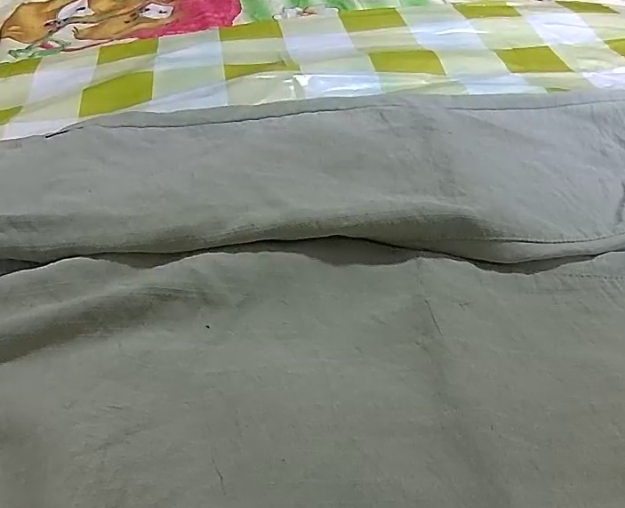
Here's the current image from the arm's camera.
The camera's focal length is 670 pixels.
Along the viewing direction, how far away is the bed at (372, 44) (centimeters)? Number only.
54.6
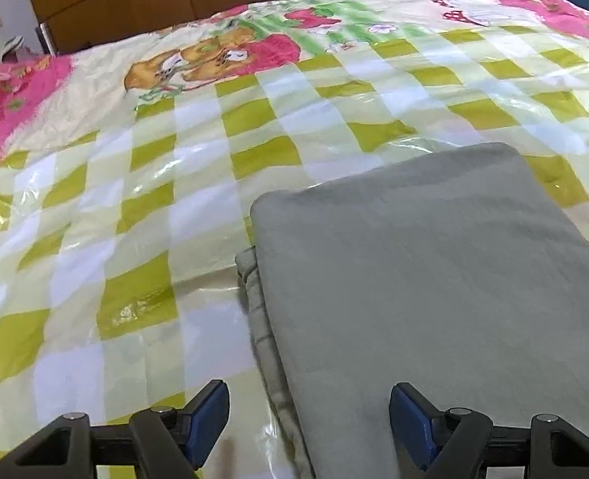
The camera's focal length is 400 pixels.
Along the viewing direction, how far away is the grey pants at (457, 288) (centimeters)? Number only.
18.7
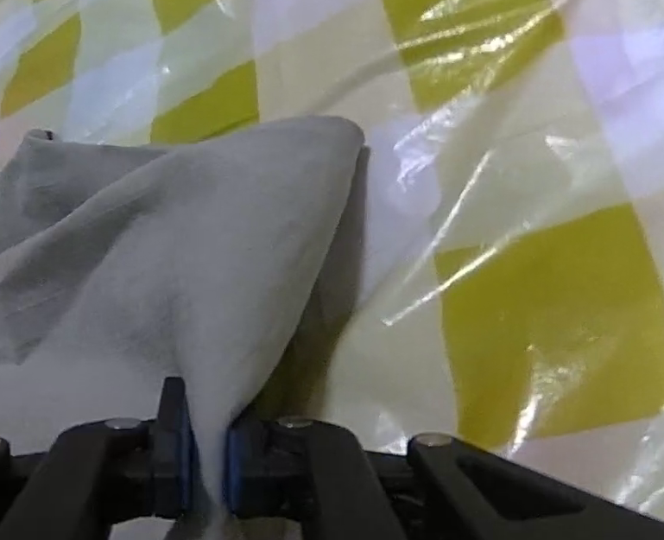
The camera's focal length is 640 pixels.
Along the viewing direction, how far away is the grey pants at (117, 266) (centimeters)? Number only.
16.9
